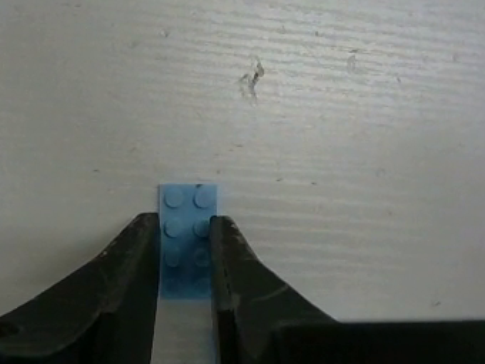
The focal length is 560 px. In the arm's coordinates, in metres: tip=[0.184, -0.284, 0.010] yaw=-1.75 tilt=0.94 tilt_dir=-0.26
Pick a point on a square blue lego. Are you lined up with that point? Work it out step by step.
Square blue lego: at (187, 203)
Going straight down, the gripper lands at: (191, 228)
Gap right in the picture ≈ -0.001 m
Gap up in the picture ≈ 0.006 m
Picture right, in the arm's axes = (cos(yaw), sin(yaw)) = (cos(-1.75), sin(-1.75)) = (-0.178, -0.984)
Picture up, in the arm's axes = (-sin(yaw), cos(yaw)) = (0.984, -0.178)
Move = gap right × picture right + gap up × picture up = -0.001 × (-0.178, -0.984) + 0.006 × (0.984, -0.178) = (0.006, 0.000) m
Goal = tip + move = (0.184, -0.284) + (0.006, 0.000) = (0.190, -0.284) m
Length of the move = √(0.006² + 0.000²) = 0.006 m
Lined up (within 0.02 m)? 0.006 < 0.02, so yes
